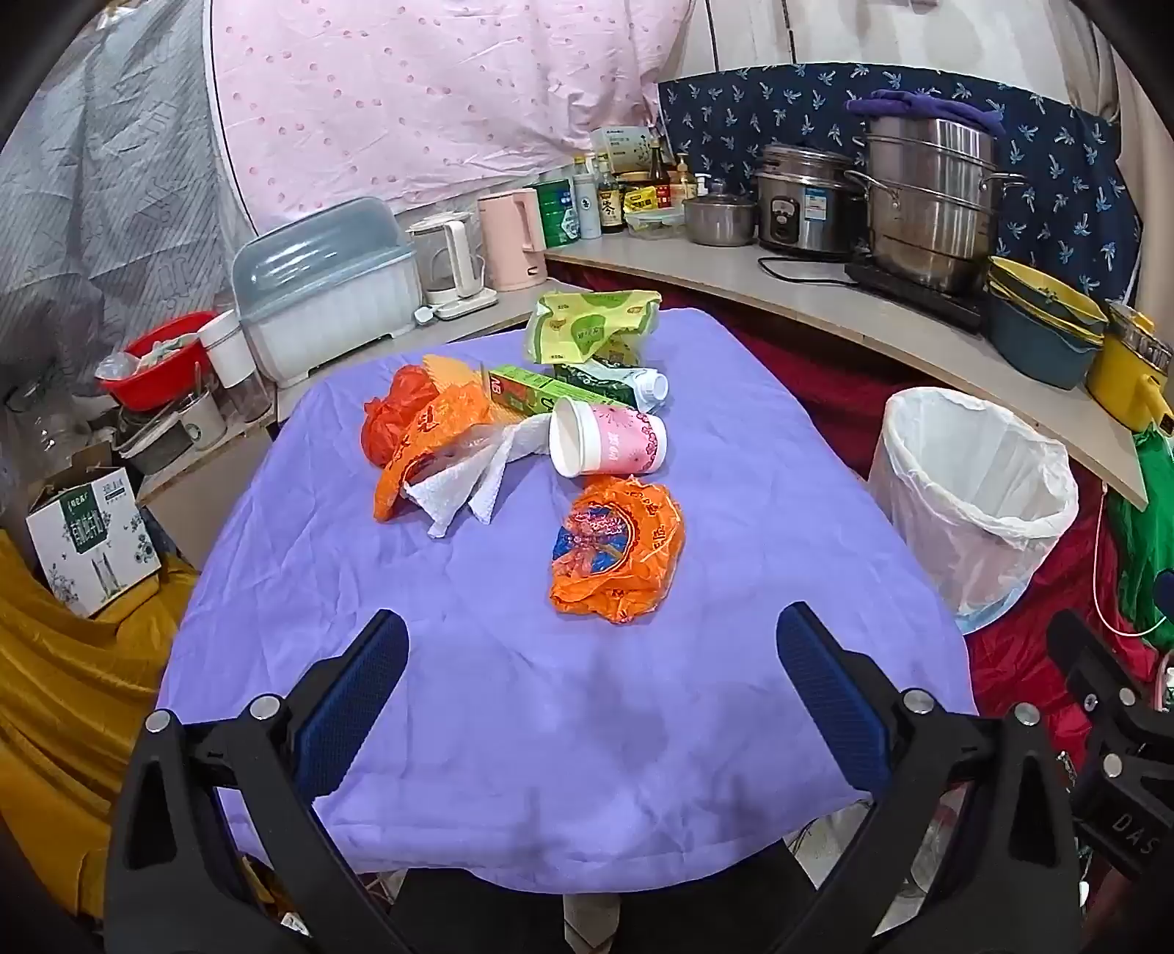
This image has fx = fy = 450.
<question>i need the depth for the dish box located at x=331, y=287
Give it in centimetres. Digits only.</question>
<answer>70</answer>
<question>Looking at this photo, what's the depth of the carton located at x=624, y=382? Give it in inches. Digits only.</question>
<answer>18</answer>
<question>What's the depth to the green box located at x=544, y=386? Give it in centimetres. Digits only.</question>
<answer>44</answer>
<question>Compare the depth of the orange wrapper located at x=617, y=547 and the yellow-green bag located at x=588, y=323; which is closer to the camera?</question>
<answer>orange wrapper</answer>
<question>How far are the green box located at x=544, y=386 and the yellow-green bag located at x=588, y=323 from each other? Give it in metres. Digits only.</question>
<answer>0.10</answer>
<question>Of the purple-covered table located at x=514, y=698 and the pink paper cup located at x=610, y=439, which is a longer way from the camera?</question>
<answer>pink paper cup</answer>
